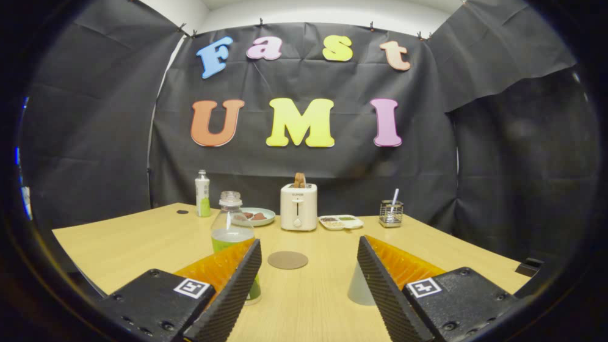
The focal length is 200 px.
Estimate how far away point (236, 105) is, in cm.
95.7
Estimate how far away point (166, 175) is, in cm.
88.6
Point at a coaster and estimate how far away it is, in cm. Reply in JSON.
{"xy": [285, 260], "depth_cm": 38.5}
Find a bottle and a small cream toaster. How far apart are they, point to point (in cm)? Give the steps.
Bottle: at (231, 226), depth: about 21.2 cm
Small cream toaster: at (296, 197), depth: about 63.9 cm
Gap across the image: about 6.9 cm
Depth gap = 63.9 - 21.2 = 42.7 cm
Total distance = sqrt(gap across the image^2 + depth gap^2) = sqrt(6.9^2 + 42.7^2) = 43.3 cm
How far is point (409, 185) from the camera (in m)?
0.933
